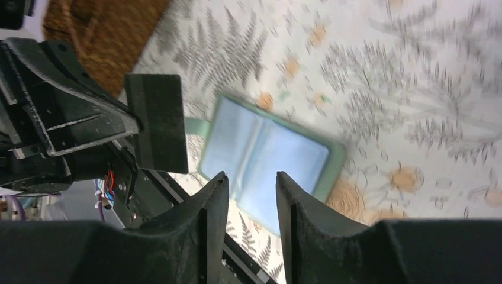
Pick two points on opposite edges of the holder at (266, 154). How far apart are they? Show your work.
Real size: about 10.3 cm
Edges: (236, 203), (277, 117)
Apparent size = sqrt((277 - 236)^2 + (203 - 117)^2) = 95 px
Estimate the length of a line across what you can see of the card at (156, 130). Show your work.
Real size: about 8.1 cm
Edges: (152, 74), (160, 170)
Apparent size = sqrt((160 - 152)^2 + (170 - 74)^2) = 96 px
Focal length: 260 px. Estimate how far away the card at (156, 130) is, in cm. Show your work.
Distance = focal length * real size / apparent size = 260 * 8.1 / 96 = 21.9 cm
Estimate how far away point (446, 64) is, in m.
0.164
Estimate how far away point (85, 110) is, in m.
0.218
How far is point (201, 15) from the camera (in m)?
0.312
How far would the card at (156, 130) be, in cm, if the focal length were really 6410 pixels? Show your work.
Distance = focal length * real size / apparent size = 6410 * 8.1 / 96 = 540.8 cm
